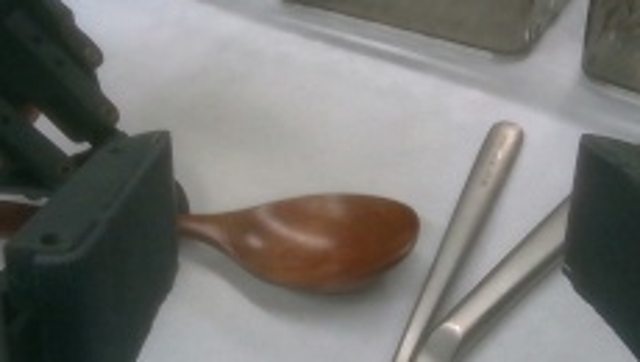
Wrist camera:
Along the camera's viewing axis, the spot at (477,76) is 10.5 in out.
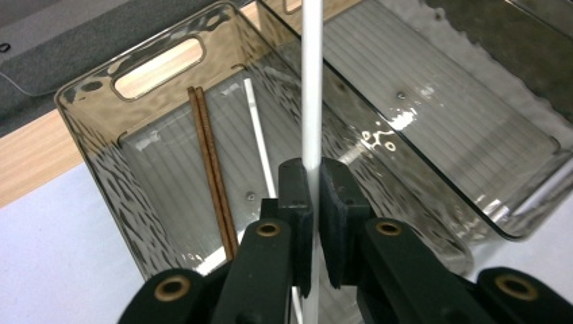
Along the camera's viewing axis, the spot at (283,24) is 8.9 in out.
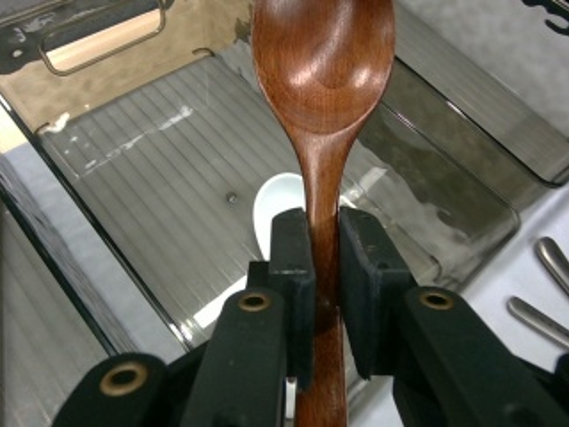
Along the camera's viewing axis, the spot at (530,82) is 12.4 in out.
